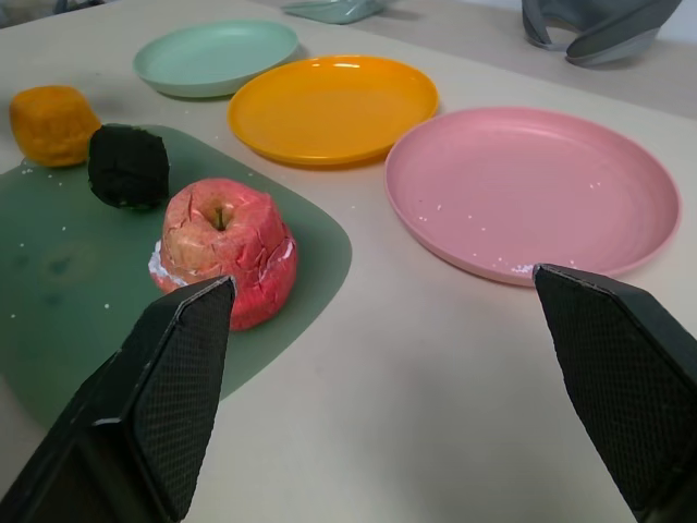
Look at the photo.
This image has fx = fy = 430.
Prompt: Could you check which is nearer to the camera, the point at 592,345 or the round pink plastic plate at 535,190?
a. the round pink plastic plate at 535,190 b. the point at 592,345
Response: b

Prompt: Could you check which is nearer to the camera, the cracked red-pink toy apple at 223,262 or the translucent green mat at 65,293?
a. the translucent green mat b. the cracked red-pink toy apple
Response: b

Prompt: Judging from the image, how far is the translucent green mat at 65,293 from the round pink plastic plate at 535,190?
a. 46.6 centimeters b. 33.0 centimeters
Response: b

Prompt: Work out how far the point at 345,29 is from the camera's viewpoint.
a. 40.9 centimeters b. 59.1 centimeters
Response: b

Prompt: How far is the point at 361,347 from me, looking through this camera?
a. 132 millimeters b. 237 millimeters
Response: b

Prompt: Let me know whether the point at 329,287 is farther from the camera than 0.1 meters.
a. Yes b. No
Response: a

